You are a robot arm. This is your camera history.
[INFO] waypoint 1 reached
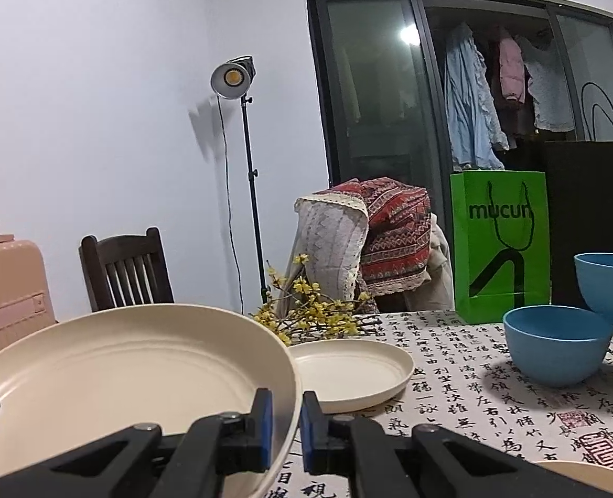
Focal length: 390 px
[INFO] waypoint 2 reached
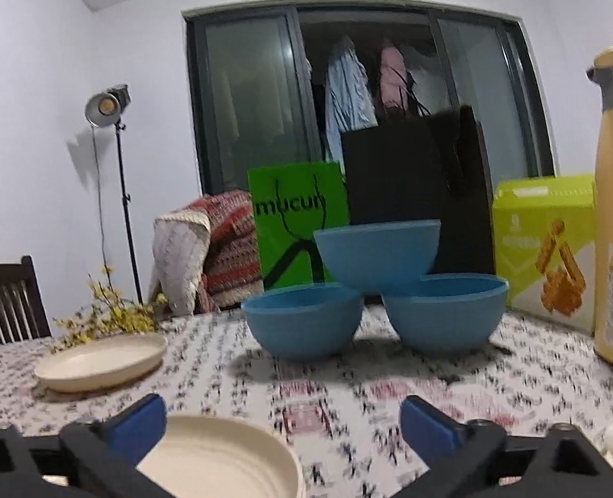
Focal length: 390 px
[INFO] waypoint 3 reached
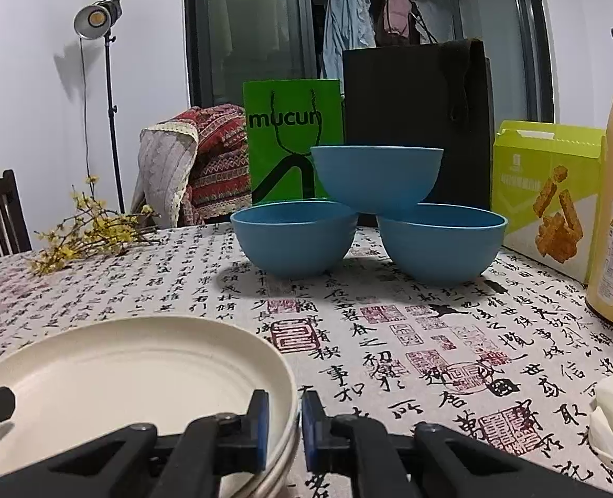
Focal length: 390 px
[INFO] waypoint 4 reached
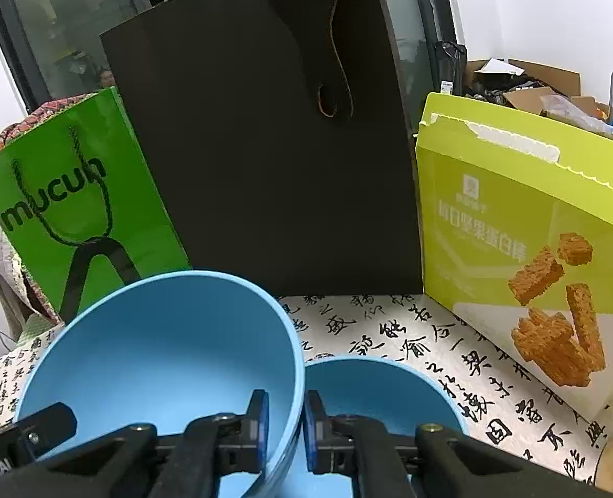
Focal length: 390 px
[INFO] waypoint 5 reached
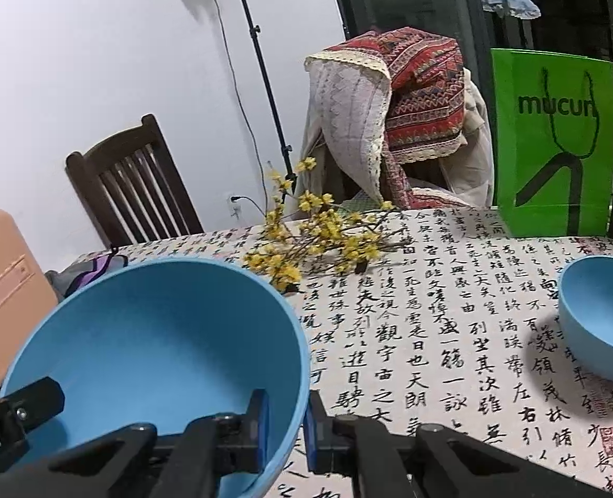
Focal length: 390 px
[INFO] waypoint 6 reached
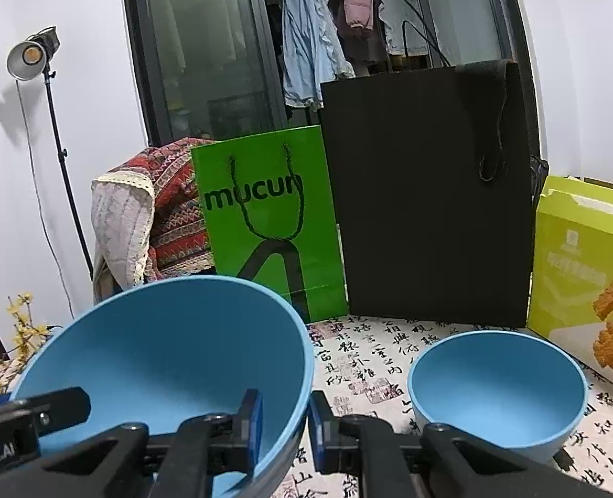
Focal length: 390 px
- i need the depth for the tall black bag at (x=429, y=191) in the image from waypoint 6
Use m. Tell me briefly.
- Approximately 0.47 m.
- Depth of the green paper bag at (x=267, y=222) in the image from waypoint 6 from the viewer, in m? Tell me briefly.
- It's about 0.52 m away.
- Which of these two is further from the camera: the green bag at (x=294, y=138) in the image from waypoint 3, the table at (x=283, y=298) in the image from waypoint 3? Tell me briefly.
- It would be the green bag.
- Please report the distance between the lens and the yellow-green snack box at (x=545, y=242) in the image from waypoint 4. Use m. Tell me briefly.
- That's 0.22 m.
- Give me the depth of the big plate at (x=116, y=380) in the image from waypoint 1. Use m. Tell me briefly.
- It's 0.19 m away.
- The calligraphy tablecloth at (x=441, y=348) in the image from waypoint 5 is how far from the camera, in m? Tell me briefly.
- The camera is 0.38 m from the calligraphy tablecloth at (x=441, y=348) in the image from waypoint 5.
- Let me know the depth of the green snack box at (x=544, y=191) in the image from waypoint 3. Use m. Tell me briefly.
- 0.46 m.
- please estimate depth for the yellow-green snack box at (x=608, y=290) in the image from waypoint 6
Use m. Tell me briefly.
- 0.32 m or so.
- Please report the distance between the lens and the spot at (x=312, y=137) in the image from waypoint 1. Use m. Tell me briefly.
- Maybe 2.09 m.
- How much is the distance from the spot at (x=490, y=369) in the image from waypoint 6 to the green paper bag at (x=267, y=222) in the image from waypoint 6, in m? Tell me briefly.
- Approximately 0.33 m.
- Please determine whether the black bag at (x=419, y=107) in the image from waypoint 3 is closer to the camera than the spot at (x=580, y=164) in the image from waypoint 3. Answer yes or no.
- no
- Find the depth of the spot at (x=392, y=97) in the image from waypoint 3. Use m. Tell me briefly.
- 0.63 m or so.
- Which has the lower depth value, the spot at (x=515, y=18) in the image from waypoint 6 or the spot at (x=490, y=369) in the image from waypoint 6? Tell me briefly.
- The spot at (x=490, y=369) in the image from waypoint 6 is in front.
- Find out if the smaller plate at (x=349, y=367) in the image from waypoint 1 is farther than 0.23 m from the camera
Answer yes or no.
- yes
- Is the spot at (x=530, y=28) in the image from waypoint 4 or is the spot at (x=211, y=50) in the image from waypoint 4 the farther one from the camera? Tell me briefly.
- Probably the spot at (x=530, y=28) in the image from waypoint 4.
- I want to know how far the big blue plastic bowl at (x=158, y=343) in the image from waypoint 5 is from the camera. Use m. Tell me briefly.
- Its depth is about 0.20 m.
